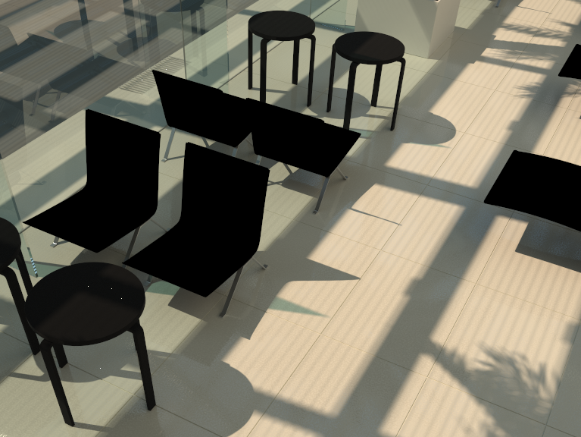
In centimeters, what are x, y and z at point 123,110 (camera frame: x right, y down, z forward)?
(-153, -96, 637)

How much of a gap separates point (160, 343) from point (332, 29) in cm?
586

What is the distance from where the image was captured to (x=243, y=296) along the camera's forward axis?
5.03 meters

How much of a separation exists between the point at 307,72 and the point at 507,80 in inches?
92.1

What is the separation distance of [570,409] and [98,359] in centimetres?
321

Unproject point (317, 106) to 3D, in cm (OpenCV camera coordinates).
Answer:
(29, -117, 755)

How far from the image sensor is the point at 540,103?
784 centimetres

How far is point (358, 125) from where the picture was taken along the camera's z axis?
7.26 meters

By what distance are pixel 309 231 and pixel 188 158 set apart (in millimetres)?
1245

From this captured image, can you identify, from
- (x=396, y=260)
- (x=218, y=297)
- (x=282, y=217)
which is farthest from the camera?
(x=282, y=217)

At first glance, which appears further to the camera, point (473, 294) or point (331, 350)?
point (473, 294)

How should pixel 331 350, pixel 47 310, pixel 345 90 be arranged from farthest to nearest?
pixel 345 90 > pixel 331 350 > pixel 47 310

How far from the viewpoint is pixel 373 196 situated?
6202mm

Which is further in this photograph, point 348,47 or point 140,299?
point 348,47

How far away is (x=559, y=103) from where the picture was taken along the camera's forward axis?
25.8 feet

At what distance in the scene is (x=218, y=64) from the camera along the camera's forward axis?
6879 millimetres

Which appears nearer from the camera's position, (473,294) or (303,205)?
(473,294)

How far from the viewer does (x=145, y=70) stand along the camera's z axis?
256 inches

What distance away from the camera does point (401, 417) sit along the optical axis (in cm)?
415

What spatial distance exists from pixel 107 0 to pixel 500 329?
408cm

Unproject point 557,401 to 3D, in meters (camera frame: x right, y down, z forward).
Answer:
(1.80, 1.21, 4.32)

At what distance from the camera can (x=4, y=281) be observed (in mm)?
5051

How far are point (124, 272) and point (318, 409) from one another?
150 cm
